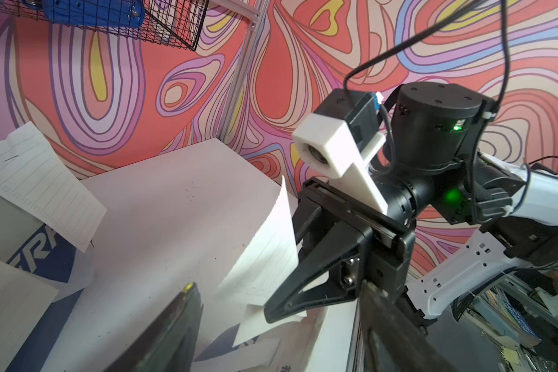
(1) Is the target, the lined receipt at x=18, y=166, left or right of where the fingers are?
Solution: left
